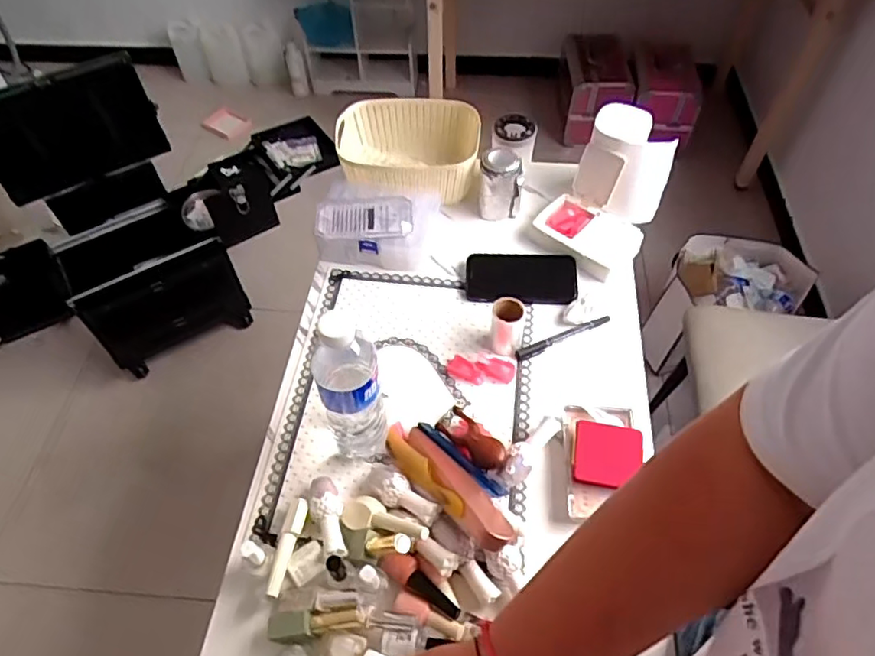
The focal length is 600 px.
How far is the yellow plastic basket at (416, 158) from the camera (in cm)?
93.3
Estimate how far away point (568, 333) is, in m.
0.771
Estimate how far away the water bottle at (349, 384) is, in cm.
61.3
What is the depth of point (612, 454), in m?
0.650
